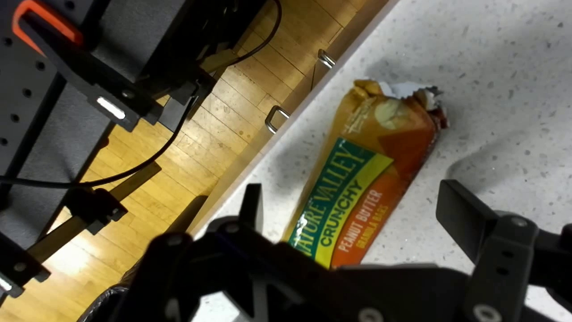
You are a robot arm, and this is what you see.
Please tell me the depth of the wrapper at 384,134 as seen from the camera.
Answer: Roughly 13.2 centimetres.
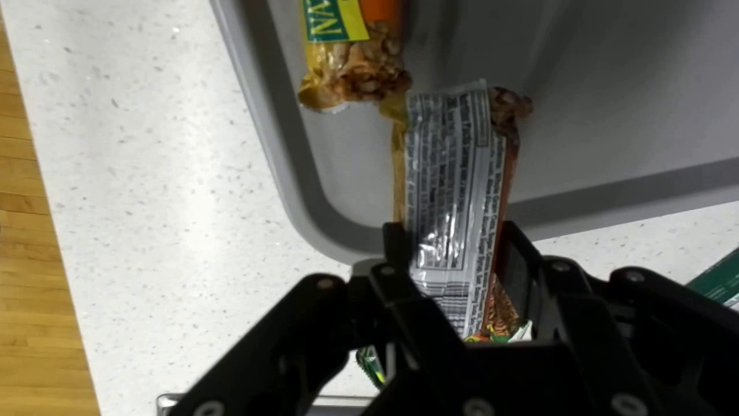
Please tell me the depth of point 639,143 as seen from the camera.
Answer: Roughly 23.7 centimetres.
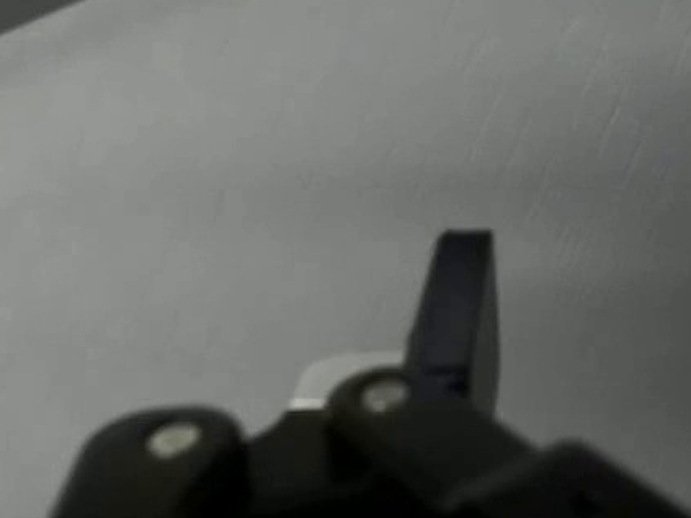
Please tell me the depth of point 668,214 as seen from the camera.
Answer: Roughly 25.6 centimetres.
